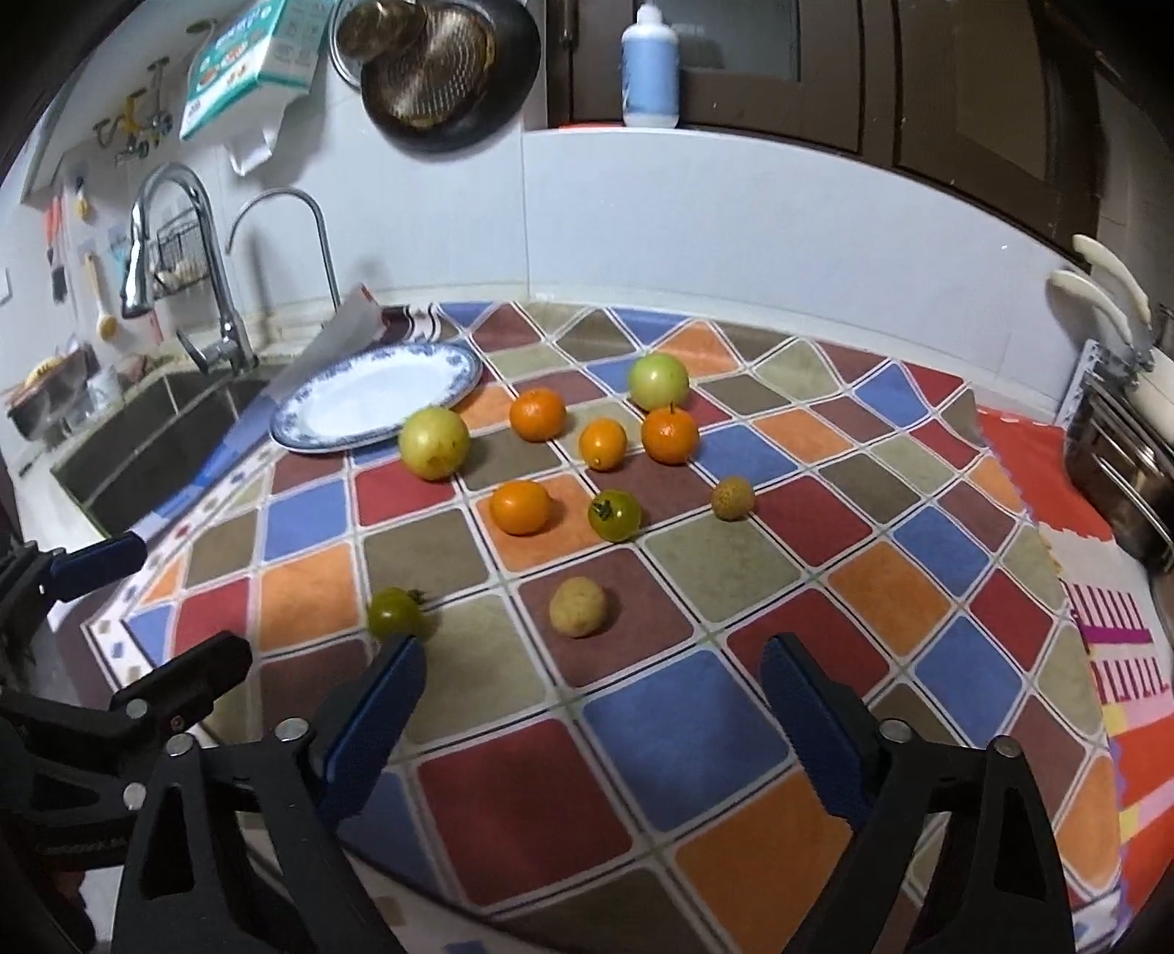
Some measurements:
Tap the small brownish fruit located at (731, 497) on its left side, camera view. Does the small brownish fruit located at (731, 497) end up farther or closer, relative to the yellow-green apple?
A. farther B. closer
A.

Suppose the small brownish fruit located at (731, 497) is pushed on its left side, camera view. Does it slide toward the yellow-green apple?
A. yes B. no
B.

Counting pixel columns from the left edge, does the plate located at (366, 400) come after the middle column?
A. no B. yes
A.

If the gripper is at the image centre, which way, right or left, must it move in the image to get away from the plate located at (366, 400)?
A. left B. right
B.

